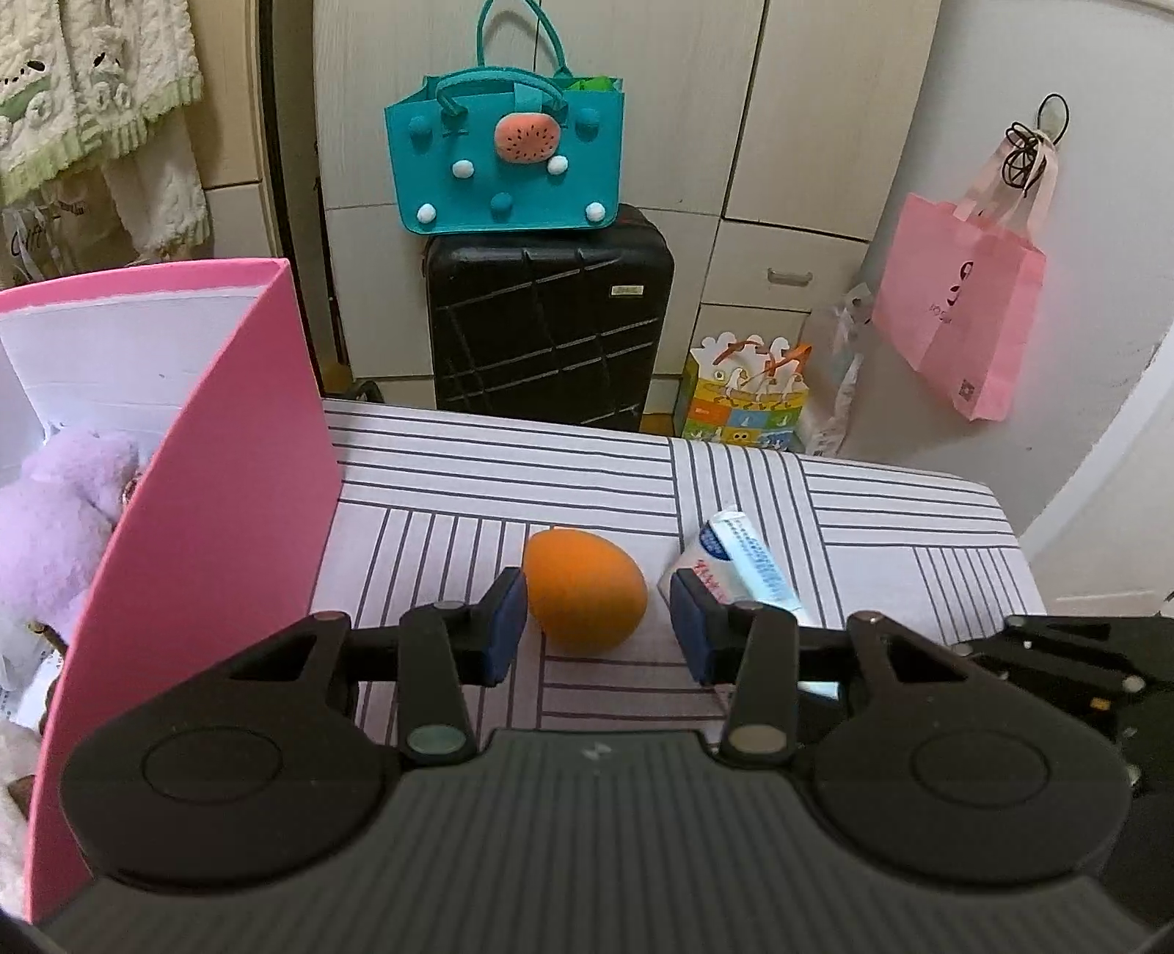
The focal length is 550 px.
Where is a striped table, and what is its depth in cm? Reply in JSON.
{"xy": [514, 470], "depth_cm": 24.6}
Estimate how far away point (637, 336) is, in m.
0.808
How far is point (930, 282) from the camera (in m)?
0.702
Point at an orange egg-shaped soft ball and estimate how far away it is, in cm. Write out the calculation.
Position in the image: (588, 599)
Opposite edges: (577, 530), (597, 655)
Apparent size = √((597 - 577)² + (655 - 530)²) = 127 px
Physical size ≈ 4.4 cm
Distance from the camera = focal length · physical size / apparent size = 550 · 4.4 / 127 = 19.1 cm
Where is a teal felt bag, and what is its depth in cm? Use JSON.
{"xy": [514, 162], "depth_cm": 59.5}
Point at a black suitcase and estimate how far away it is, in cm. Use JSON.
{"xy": [551, 323], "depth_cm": 76.1}
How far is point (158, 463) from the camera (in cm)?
9.0
